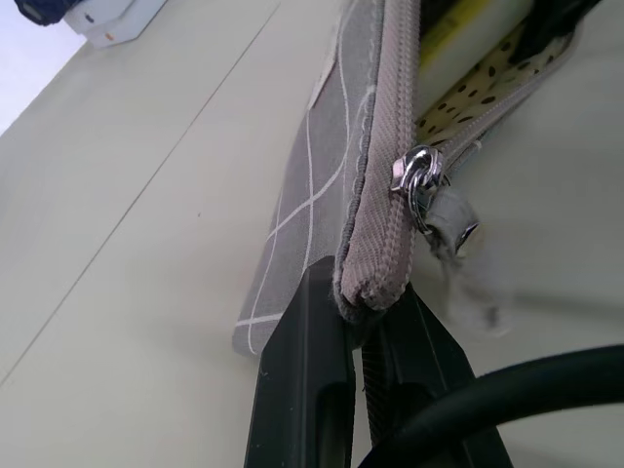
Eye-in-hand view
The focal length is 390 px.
### I need the actual distance from point (x=335, y=172) to the grid pouch at (x=312, y=196), not the on-screen one.
The distance from point (x=335, y=172) to the grid pouch at (x=312, y=196) is 0.7 in.

